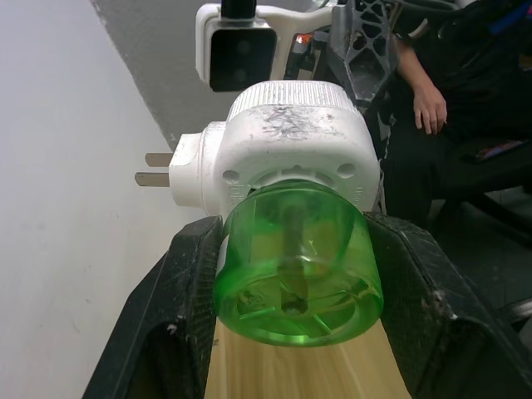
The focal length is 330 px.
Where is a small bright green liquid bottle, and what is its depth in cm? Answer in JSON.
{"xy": [298, 283], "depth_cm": 7.1}
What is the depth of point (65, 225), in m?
0.298
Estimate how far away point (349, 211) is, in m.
0.081
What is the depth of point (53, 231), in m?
0.280
